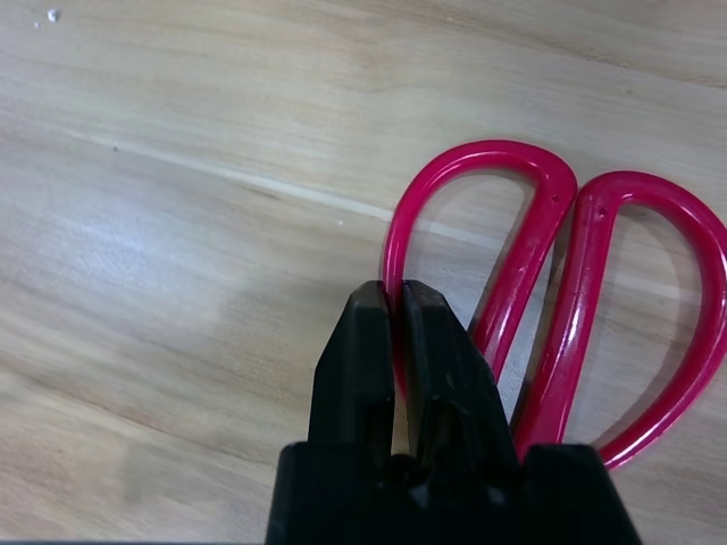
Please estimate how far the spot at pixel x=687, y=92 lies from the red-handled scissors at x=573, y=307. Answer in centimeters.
7.7
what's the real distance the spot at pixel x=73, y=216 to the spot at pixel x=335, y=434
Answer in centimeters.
11.7
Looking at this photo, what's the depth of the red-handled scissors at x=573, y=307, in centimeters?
11.0
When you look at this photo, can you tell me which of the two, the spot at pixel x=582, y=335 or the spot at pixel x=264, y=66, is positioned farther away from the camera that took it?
spot at pixel x=264, y=66
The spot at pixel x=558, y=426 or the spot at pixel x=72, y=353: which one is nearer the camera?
spot at pixel x=558, y=426
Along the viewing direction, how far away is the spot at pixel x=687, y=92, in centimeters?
12.9
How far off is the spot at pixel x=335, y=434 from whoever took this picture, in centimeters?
7.3
